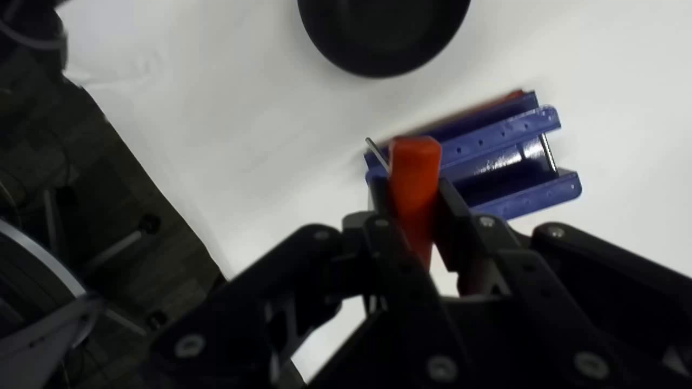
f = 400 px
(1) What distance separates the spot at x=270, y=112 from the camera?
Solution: 507 millimetres
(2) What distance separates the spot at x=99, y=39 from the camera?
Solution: 522 millimetres
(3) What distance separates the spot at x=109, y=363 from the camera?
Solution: 1620 millimetres
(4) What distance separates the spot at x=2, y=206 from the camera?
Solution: 1508 millimetres
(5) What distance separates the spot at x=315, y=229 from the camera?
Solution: 125 millimetres
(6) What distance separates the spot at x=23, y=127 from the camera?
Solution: 1501 millimetres
